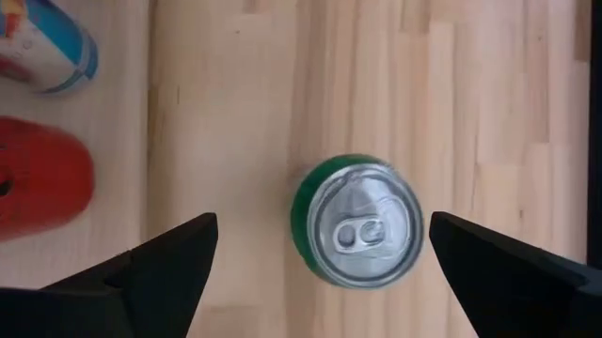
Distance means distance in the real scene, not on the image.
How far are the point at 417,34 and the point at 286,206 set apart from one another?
0.188m

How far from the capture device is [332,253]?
129 millimetres

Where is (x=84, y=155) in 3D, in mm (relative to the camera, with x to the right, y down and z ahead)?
(-132, -9, 186)

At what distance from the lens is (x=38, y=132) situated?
156mm

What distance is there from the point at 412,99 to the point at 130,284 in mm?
257

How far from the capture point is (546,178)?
10.76 inches

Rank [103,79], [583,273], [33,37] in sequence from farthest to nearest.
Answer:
[103,79], [33,37], [583,273]

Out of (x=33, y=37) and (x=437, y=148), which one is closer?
(x=33, y=37)

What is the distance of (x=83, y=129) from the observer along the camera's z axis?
0.197 meters

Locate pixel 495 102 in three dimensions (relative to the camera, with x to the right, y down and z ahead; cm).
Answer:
(17.6, -6.1, 27.1)

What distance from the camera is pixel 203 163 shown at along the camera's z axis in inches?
9.72

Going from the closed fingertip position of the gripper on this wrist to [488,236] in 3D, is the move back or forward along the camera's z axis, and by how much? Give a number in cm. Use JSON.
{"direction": "back", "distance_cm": 2.6}

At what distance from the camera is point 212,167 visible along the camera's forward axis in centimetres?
24.7

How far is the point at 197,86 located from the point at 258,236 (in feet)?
0.432

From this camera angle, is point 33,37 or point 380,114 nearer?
point 33,37

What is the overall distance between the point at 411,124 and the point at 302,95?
0.098 metres

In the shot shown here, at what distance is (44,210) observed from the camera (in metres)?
0.154

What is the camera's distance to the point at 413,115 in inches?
10.38

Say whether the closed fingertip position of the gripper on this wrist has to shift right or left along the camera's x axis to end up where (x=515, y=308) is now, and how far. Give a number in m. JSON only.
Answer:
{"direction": "right", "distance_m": 0.040}

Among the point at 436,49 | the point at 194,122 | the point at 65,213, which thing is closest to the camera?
the point at 65,213

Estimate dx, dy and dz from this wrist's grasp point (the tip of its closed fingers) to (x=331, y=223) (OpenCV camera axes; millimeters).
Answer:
(3, 4, 21)

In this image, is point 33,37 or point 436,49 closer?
point 33,37

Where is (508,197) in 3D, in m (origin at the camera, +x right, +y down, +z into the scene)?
(0.187, 0.024, 0.270)

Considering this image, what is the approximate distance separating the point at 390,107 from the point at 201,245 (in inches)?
8.49

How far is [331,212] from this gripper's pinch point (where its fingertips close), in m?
0.022

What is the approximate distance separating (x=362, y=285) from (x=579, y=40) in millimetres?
323

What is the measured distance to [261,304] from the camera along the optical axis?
0.248 metres
